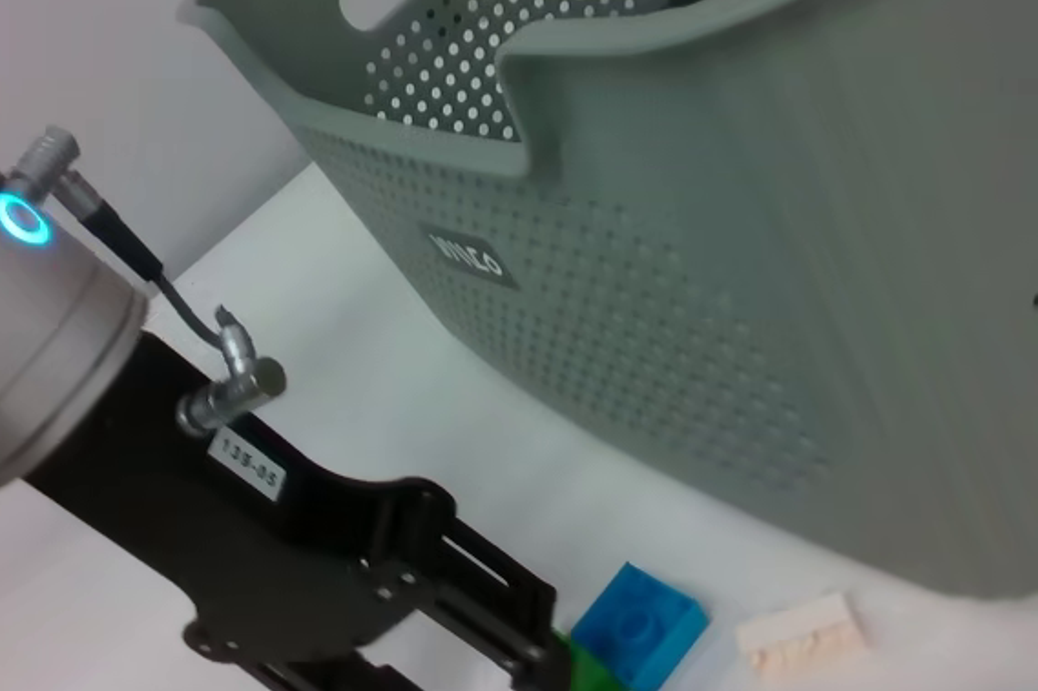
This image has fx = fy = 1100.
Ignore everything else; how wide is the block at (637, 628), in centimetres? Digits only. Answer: 3.2
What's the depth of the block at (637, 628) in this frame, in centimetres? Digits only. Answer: 33.3
